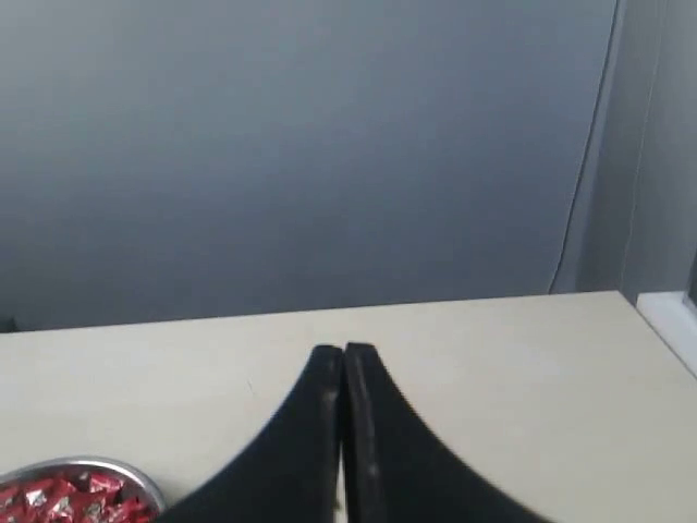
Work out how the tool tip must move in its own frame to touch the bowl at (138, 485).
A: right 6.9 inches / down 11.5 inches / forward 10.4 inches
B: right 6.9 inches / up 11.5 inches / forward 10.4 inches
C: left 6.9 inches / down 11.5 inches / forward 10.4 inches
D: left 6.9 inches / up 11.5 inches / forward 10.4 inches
C
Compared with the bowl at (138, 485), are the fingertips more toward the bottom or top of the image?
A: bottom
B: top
B
